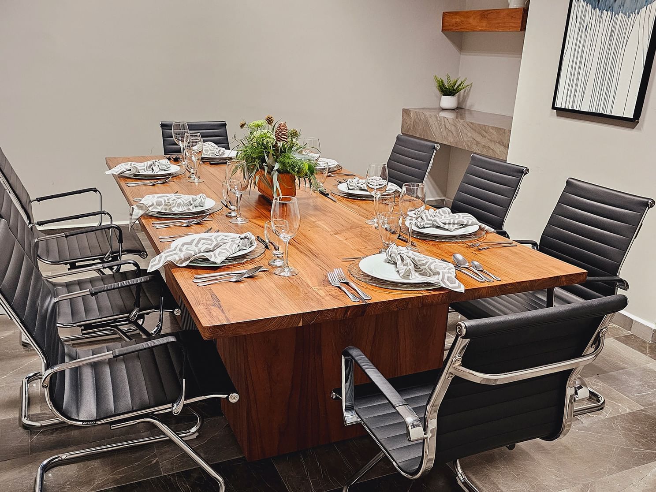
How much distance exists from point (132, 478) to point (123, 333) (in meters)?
0.86

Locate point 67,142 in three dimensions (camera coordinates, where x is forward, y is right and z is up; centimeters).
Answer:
(458, -208, 83)

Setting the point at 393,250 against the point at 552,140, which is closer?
the point at 393,250

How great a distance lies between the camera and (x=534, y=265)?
2.05 metres

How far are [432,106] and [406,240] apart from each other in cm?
388

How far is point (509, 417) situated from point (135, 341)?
1303mm

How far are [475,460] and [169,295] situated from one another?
1.37 m

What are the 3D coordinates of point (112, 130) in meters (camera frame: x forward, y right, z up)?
(4.69, -1.76, 0.94)

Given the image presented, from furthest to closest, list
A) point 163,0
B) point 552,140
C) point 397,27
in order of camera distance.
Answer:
point 397,27
point 163,0
point 552,140

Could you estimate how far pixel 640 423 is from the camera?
2.49 meters

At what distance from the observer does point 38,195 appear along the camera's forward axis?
4.62 metres

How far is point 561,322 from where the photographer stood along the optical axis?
1.35 meters

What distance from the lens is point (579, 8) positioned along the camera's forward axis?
138 inches

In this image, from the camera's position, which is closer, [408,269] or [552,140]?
[408,269]

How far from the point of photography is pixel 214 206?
258 cm

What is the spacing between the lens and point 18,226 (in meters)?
2.48

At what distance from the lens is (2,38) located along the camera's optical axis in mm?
4207

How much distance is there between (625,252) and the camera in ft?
7.91

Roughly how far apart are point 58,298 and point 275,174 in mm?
978

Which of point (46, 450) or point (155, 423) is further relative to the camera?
point (46, 450)

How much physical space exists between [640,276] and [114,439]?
2.89 meters

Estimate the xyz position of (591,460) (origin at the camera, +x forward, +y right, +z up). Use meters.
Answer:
(2.24, 1.03, -0.84)

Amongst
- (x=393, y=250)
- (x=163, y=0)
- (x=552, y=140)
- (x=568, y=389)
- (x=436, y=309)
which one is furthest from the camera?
(x=163, y=0)
